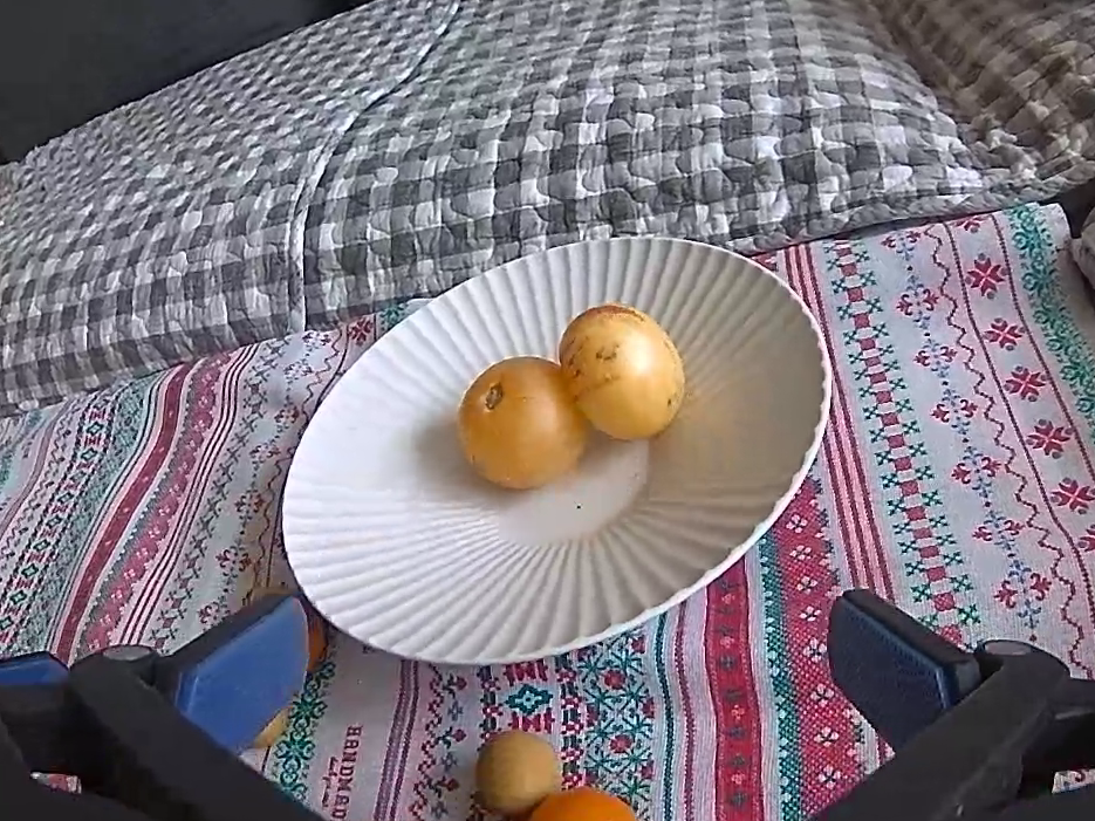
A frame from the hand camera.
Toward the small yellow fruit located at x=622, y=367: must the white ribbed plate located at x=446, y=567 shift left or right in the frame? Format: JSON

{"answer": "right"}

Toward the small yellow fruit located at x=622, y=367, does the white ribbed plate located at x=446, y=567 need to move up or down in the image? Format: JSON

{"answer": "up"}

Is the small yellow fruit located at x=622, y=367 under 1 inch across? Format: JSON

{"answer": false}

